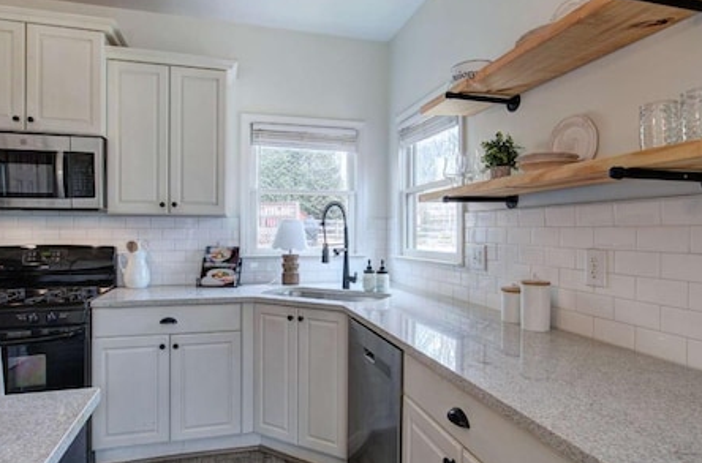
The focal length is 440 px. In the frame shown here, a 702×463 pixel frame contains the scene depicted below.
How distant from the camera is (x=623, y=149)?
145cm

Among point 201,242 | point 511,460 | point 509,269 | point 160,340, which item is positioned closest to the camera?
point 511,460

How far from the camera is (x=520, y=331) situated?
1674 millimetres

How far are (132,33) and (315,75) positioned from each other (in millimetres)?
1269

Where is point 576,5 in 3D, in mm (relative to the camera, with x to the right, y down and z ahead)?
(797, -802, 1596)

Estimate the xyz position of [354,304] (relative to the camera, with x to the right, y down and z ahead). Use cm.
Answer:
(2, 38, 227)

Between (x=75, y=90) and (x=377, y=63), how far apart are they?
206cm

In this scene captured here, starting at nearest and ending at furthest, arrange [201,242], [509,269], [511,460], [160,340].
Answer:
[511,460] → [509,269] → [160,340] → [201,242]

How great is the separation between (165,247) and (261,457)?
58.1 inches

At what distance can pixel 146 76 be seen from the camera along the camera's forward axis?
267cm

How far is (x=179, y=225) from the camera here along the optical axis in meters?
2.98

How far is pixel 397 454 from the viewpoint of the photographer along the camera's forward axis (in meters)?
1.62

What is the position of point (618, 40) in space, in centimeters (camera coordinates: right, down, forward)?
(84, -60, 141)

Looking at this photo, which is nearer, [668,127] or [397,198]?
[668,127]

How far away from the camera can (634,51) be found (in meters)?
1.43

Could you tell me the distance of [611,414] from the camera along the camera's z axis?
0.92m

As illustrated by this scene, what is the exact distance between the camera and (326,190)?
3.31 meters

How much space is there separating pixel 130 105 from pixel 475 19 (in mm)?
2042

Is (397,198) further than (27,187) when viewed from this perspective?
Yes

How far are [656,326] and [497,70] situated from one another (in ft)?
3.37

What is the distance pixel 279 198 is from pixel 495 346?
6.97 ft

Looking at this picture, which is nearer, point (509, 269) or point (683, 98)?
point (683, 98)

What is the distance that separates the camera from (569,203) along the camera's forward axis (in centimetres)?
168
